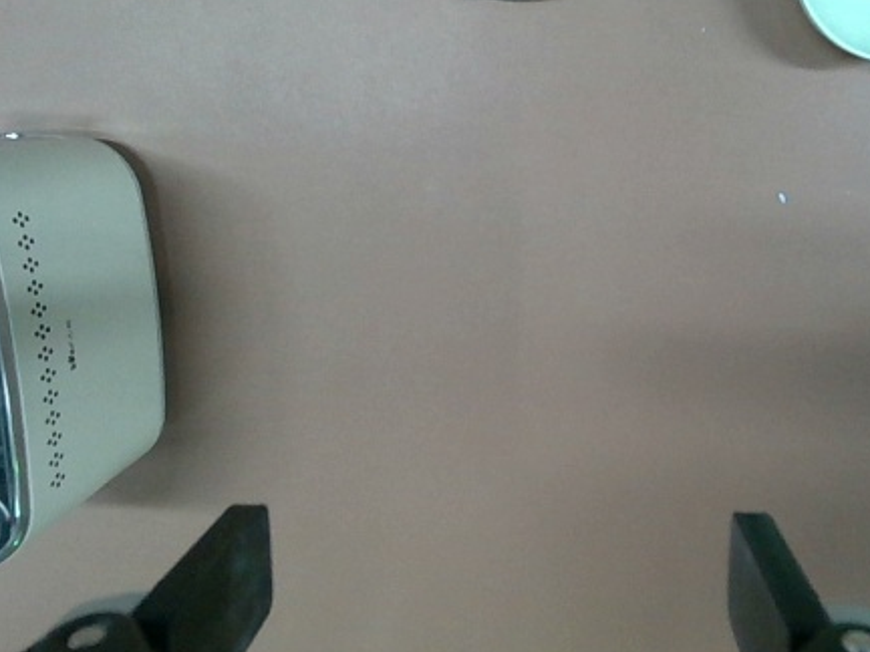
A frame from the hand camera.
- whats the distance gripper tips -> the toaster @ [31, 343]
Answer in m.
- My estimate: 0.406 meters.
